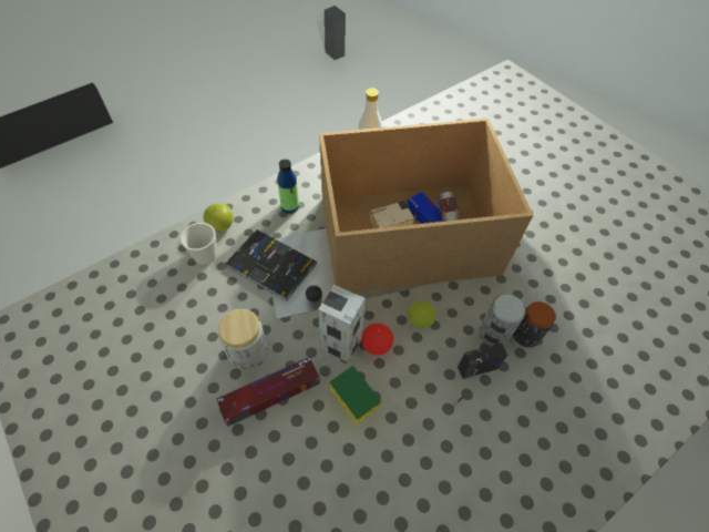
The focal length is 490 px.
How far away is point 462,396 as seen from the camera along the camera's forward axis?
1.010 meters

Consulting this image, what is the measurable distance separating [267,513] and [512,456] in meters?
0.472

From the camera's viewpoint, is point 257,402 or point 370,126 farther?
point 370,126

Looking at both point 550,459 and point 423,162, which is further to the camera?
point 423,162

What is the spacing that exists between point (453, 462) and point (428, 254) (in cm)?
41.7

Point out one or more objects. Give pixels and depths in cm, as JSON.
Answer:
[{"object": "box", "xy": [268, 391], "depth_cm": 96.1}, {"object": "book", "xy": [271, 264], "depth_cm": 116.1}, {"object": "bottle", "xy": [287, 187], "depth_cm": 118.8}]

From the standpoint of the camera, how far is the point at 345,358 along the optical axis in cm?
103.3

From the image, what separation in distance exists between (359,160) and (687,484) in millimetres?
1592

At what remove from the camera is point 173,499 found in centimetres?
88.2

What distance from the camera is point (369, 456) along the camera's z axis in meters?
0.937

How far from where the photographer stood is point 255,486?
2.953 feet

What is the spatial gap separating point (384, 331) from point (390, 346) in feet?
0.109

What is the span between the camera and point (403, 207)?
1.241 meters

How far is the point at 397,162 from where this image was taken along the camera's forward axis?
122.1cm

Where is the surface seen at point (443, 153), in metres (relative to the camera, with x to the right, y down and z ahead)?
(0.221, -0.279, 1.221)

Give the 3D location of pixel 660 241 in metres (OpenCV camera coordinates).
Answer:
(0.763, -0.062, 1.250)

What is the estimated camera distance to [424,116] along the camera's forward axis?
1.496m

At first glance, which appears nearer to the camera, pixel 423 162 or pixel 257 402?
pixel 257 402
